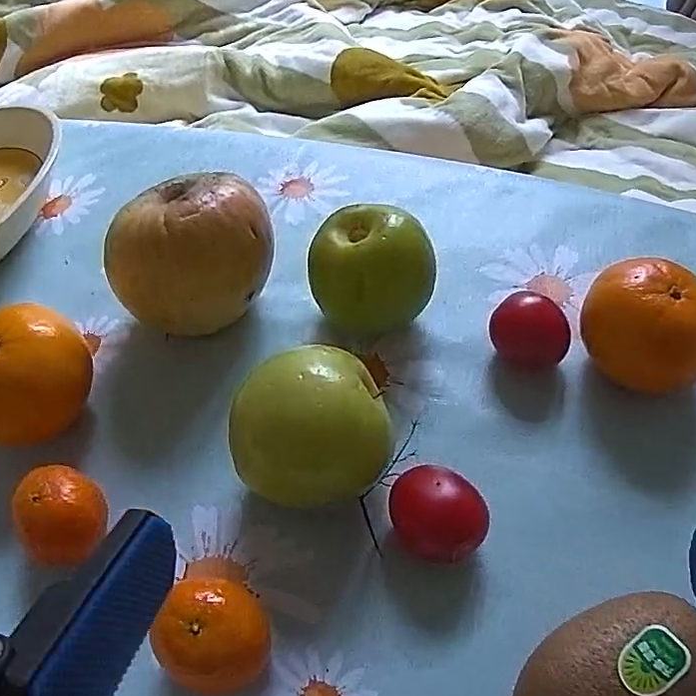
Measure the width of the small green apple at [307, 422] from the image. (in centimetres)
5.2 cm.
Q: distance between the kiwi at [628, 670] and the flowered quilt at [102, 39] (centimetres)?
102.4 cm.
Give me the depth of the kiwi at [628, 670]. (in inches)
5.6 in.
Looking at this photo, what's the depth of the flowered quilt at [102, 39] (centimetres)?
77.8 cm.
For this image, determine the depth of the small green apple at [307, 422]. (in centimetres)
18.0 cm.
